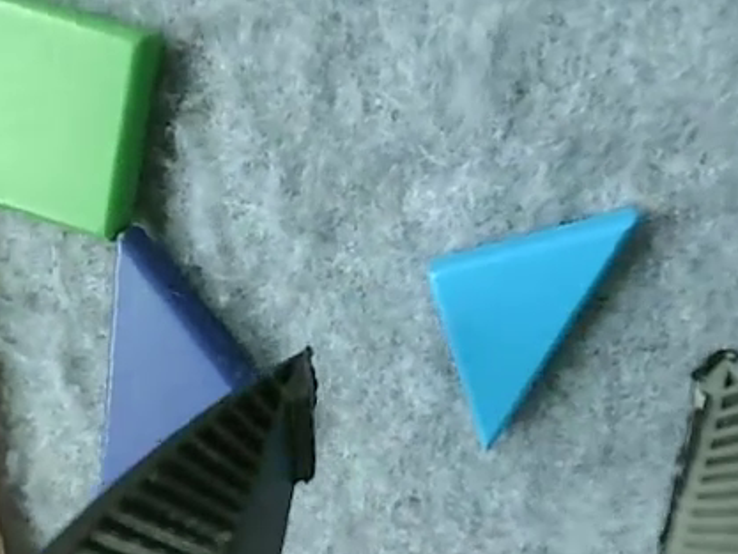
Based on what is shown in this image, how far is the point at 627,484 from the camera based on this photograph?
0.475 ft

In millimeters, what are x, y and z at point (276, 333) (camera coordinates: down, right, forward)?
(10, -17, 144)

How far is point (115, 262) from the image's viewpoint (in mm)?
145

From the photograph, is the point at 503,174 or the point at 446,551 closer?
the point at 503,174

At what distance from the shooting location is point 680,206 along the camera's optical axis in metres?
0.13

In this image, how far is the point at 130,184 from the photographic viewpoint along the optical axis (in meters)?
0.13

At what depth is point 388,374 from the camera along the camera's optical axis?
0.14m

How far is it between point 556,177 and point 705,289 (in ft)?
0.10

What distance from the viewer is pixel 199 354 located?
137 mm

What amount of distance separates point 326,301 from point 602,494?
0.06m

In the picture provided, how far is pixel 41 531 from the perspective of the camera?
165 mm

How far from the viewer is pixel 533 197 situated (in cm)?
13.1

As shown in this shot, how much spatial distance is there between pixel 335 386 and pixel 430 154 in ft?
0.15

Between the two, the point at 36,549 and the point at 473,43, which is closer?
the point at 473,43

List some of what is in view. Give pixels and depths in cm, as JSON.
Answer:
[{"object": "light blue triangle", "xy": [519, 308], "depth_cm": 12.8}, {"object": "green square", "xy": [43, 103], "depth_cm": 12.7}]

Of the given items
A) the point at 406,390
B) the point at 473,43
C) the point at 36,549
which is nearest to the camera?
the point at 473,43

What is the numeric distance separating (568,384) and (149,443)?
0.07 metres

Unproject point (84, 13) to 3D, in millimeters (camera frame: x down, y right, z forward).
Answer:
(-41, -45, 124)
